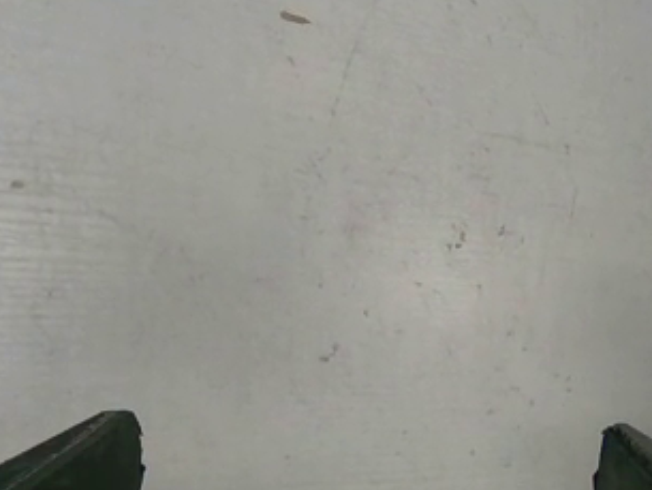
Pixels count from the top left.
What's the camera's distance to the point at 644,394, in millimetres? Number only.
410
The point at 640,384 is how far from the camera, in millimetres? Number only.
409
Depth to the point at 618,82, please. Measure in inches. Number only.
16.6
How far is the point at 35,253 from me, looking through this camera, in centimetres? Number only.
28.4
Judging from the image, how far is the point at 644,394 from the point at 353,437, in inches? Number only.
6.7
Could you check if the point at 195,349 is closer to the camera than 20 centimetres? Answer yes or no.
no
